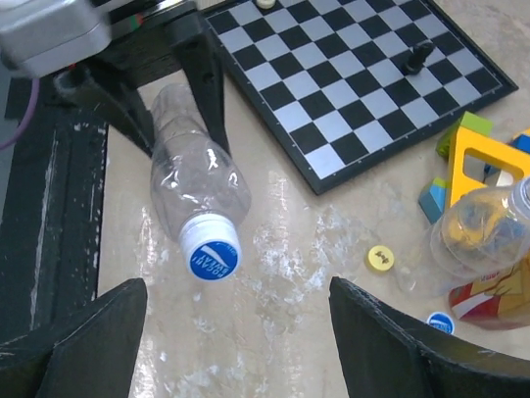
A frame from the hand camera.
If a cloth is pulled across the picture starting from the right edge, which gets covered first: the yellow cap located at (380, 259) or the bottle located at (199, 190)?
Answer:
the yellow cap
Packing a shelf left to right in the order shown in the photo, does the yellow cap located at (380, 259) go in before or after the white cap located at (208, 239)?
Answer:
after
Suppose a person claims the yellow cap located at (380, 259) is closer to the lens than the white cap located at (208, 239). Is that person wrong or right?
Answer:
wrong
